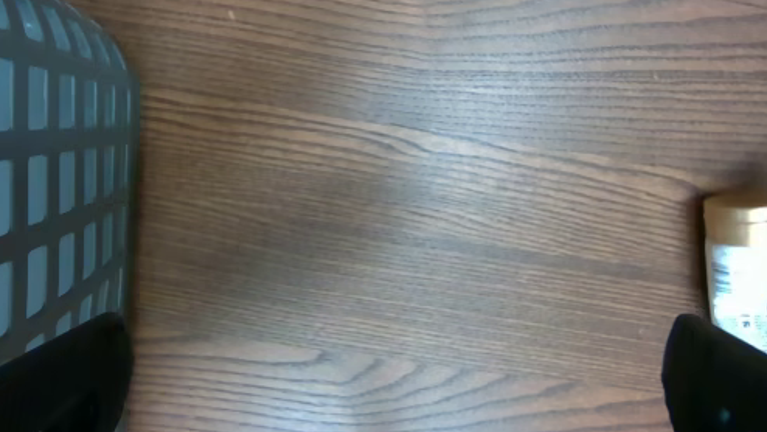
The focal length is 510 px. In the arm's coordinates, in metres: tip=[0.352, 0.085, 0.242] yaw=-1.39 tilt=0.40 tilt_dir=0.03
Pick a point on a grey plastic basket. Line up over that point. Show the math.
Grey plastic basket: pixel (17, 95)
Spot straight below the gripper: (364, 193)
Error right in the picture ≈ -0.127 m
Error up in the picture ≈ 0.053 m
Picture right, in the arm's axes = (cos(yaw), sin(yaw)) = (cos(-1.39), sin(-1.39)) = (0.180, -0.984)
Picture up, in the arm's axes = (-sin(yaw), cos(yaw)) = (0.984, 0.180)
Move = error right × picture right + error up × picture up = -0.127 × (0.180, -0.984) + 0.053 × (0.984, 0.180) = (0.029, 0.135) m
New position = tip + move = (0.352, 0.085) + (0.029, 0.135) = (0.381, 0.220) m
Distance to move = √(0.029² + 0.135²) = 0.138 m
Lined up to begin with (within 0.02 m)? 0.138 ≥ 0.02, so no
